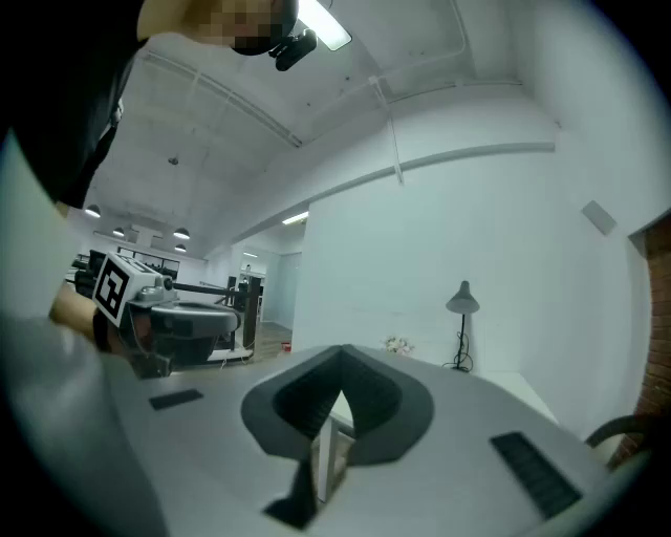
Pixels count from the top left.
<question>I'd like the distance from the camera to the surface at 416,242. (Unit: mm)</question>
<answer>969</answer>
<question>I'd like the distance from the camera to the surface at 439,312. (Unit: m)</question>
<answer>0.801</answer>
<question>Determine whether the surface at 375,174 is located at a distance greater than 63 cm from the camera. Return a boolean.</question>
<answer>true</answer>
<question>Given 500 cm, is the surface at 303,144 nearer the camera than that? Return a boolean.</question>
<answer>true</answer>
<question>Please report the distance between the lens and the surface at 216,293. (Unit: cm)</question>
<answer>194.4</answer>
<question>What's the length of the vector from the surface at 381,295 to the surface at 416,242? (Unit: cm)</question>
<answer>41.8</answer>
